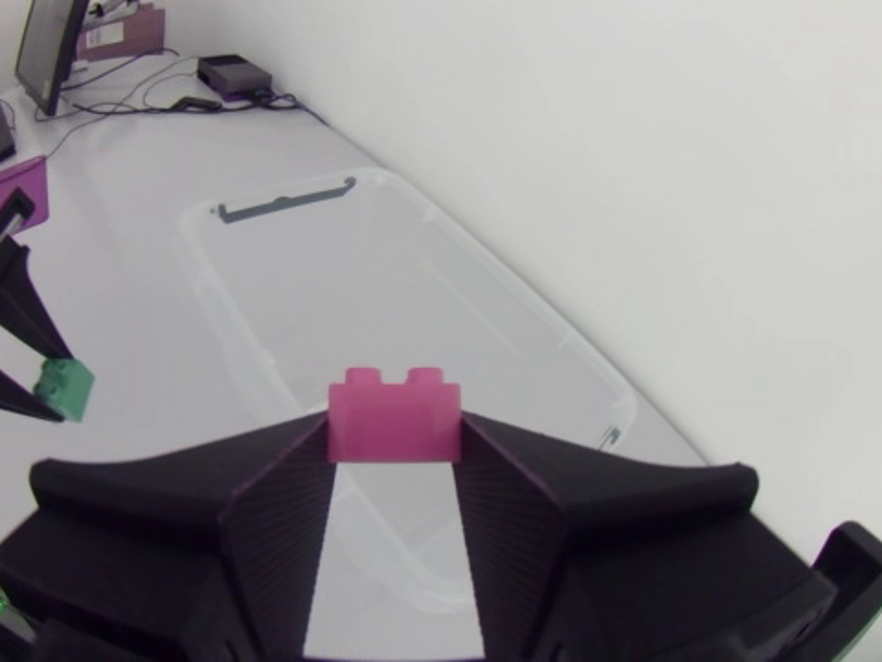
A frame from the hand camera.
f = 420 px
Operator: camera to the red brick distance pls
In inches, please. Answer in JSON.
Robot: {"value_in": 3.9}
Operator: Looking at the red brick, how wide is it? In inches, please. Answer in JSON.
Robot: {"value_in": 0.8}
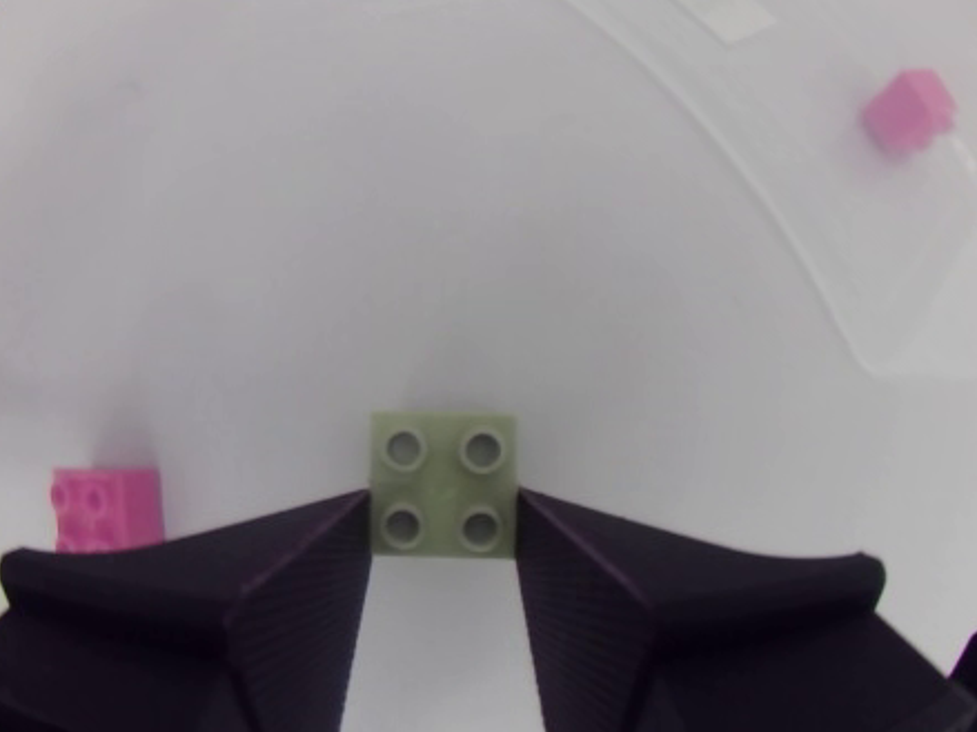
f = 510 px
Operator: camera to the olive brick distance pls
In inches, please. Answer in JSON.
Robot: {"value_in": 3.8}
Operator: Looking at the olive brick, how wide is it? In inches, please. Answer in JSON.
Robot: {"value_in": 1.1}
